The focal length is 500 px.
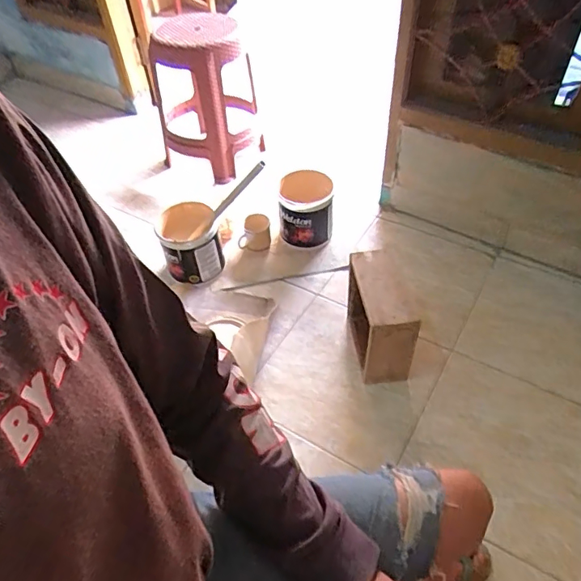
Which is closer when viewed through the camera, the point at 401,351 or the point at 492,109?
the point at 401,351

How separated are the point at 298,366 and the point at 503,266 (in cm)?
67.1

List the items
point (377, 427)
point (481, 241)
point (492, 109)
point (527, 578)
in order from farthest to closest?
1. point (481, 241)
2. point (492, 109)
3. point (377, 427)
4. point (527, 578)

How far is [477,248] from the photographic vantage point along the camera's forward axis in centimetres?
148.6

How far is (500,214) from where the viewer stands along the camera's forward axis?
1419 mm

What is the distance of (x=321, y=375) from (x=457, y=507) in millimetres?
736

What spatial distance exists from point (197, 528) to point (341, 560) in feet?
0.608

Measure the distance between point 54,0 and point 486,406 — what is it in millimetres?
2173

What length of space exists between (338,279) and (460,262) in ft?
1.175

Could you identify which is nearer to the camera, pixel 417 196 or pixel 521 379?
pixel 521 379

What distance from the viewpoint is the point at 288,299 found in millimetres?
1413

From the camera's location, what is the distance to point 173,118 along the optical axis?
6.361 ft

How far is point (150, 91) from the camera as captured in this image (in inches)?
80.12

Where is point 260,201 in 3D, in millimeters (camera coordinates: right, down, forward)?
(-90, -269, 1506)

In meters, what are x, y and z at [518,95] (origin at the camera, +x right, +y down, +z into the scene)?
(0.545, -0.466, 1.188)

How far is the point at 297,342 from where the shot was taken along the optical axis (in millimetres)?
1326

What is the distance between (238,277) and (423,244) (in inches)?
22.70

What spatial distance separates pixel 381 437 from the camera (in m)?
1.131

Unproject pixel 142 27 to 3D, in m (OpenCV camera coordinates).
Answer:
(-0.576, -1.021, 1.925)

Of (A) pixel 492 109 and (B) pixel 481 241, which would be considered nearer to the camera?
(A) pixel 492 109

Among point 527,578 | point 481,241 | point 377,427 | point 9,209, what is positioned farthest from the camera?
point 481,241

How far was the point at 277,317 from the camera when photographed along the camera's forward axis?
136.7 centimetres

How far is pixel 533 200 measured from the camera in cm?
134.2
